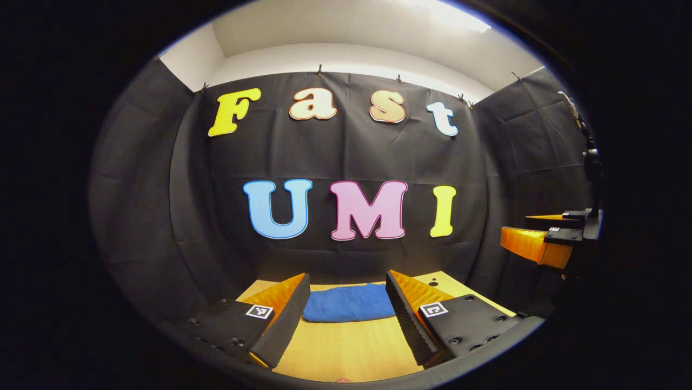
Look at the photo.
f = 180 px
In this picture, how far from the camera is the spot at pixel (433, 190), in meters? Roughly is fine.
0.67 m.
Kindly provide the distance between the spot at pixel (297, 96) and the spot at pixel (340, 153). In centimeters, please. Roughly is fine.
33 cm.
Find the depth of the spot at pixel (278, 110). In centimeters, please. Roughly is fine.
56 cm.
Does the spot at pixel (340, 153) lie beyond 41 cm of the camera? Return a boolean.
True
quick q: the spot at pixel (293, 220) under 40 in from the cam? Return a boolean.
True
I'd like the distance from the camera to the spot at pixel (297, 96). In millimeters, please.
564 mm.
